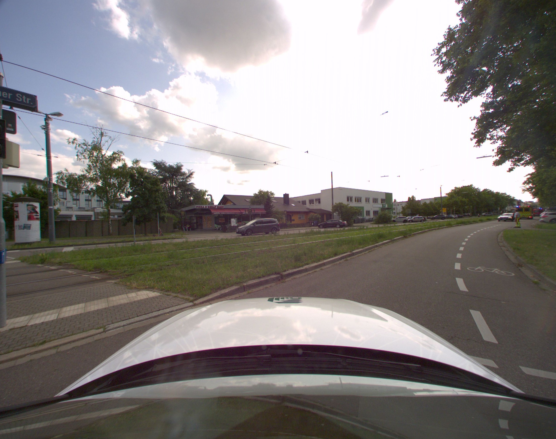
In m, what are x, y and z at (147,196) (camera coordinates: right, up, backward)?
(-16.41, 2.60, -25.46)

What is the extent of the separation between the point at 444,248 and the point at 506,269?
3684 mm

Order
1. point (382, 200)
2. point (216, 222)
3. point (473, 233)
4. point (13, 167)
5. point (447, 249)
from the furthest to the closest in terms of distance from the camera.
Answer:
1. point (382, 200)
2. point (216, 222)
3. point (473, 233)
4. point (447, 249)
5. point (13, 167)

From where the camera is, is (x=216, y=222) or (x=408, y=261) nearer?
(x=408, y=261)

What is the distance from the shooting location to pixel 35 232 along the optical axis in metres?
18.7

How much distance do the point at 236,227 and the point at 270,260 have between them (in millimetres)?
24300

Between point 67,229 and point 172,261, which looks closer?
point 172,261

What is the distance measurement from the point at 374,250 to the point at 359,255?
1.51 meters

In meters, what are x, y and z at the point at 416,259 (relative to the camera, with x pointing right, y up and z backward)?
(4.59, -1.39, -7.07)

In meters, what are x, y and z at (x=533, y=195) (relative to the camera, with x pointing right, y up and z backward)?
(46.63, 4.24, -38.52)

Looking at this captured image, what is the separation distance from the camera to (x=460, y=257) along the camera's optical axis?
745cm

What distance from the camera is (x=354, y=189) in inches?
2245

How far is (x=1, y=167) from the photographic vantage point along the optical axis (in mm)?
3047

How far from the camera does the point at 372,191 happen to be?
62.6 meters

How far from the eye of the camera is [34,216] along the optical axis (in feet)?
61.5

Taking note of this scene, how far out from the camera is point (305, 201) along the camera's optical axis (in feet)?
207

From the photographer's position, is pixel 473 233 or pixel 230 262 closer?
pixel 230 262

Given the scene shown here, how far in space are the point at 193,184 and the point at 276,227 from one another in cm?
4093

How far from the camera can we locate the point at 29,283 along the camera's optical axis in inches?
218

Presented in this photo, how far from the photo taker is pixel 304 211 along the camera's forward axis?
158 ft

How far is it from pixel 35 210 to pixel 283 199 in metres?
39.3

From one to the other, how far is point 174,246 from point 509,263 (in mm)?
14577

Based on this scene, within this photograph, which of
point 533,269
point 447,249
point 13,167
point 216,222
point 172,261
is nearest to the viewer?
point 13,167
